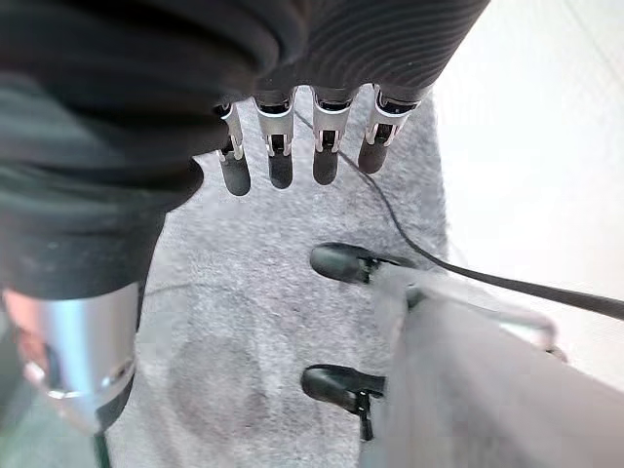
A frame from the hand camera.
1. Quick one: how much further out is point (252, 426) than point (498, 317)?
426 millimeters
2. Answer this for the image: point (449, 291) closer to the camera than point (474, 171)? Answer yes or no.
yes
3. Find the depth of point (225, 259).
622 millimeters
